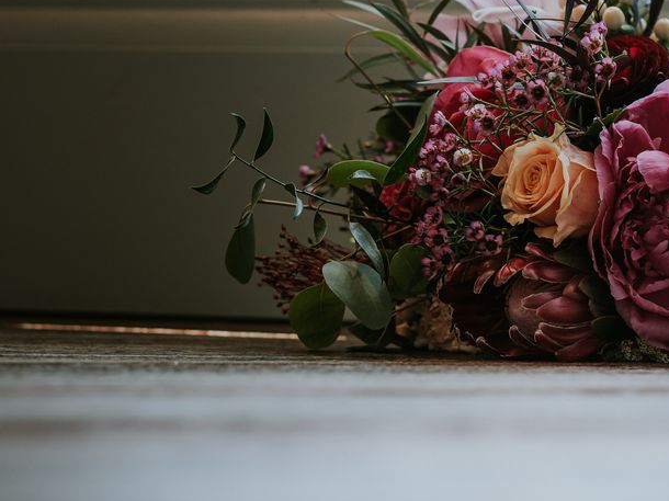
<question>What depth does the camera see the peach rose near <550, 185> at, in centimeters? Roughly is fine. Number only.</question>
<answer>64</answer>
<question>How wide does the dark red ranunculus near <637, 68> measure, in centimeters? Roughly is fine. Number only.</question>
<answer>4</answer>
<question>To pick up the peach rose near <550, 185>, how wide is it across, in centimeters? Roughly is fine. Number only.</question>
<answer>6</answer>
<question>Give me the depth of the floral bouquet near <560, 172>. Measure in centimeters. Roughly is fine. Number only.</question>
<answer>64</answer>
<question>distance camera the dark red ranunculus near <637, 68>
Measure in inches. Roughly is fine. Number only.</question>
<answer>27</answer>
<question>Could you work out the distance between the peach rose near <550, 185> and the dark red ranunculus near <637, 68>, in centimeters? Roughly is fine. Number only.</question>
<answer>9</answer>
